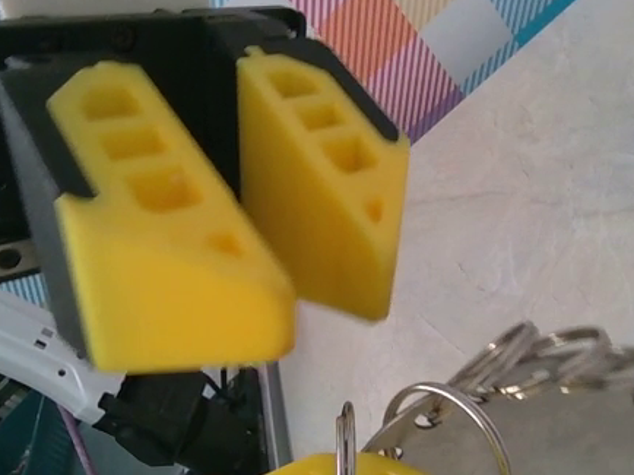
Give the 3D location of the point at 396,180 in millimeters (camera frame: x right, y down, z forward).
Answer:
(15, -11, 111)

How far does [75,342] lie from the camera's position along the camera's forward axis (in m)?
0.11

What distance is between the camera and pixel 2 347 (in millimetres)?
430

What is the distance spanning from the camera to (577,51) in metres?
0.57

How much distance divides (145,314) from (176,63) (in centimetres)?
7.0

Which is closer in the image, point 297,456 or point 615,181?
point 615,181

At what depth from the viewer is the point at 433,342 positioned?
0.46 m

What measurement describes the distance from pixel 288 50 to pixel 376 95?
600 mm

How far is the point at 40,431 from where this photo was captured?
0.78 meters

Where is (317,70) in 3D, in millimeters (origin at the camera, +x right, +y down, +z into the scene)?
(0, -37, 131)

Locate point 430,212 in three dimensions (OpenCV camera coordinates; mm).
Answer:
(114, -25, 575)

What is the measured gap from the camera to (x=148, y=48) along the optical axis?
0.434ft

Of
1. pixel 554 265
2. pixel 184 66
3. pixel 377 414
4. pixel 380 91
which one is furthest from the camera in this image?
pixel 380 91

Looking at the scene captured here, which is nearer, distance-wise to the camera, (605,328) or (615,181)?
(605,328)

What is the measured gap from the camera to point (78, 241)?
8.7 centimetres

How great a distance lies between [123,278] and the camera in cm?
8.9

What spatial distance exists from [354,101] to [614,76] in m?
0.47

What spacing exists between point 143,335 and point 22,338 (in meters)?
0.40

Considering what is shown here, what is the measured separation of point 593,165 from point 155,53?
16.25 inches

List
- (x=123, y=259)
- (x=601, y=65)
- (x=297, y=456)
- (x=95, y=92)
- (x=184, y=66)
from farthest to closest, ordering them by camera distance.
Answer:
(x=601, y=65), (x=297, y=456), (x=184, y=66), (x=95, y=92), (x=123, y=259)

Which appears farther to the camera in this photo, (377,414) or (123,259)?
(377,414)

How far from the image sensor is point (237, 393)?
0.56m

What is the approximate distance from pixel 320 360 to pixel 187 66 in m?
0.44
